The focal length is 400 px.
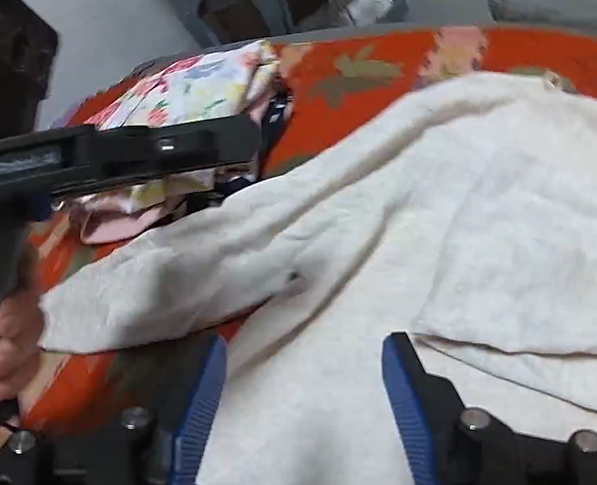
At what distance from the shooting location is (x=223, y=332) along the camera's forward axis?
0.863 ft

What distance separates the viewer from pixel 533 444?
0.068 metres

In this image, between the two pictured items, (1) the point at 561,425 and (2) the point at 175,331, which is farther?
(2) the point at 175,331

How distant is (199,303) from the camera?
0.281m

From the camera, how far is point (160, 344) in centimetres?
28.4

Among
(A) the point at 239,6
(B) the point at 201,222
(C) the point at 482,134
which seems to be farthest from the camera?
(A) the point at 239,6

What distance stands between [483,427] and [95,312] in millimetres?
366

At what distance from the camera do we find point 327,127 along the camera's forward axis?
35.5 cm

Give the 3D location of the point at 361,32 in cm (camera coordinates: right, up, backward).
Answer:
(8.0, 26.9, -45.4)

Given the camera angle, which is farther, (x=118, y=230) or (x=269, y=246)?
(x=118, y=230)

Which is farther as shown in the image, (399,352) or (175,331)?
(175,331)

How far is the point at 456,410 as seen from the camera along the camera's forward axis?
0.080 metres

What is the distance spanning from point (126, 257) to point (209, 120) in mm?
267

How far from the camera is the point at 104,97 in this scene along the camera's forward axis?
825mm

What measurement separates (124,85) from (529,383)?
0.972m

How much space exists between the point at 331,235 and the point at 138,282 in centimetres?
18.6

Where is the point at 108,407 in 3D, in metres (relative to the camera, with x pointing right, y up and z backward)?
(-0.150, -0.130, -0.267)

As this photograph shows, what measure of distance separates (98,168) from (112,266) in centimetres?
27.1

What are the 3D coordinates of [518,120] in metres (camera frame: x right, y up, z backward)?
(0.161, 0.090, -0.250)

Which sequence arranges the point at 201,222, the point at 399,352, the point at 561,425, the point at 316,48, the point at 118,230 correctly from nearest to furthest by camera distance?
1. the point at 399,352
2. the point at 561,425
3. the point at 201,222
4. the point at 118,230
5. the point at 316,48

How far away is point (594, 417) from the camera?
12.9 cm

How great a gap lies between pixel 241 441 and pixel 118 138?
0.172 m

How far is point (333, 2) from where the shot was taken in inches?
31.54
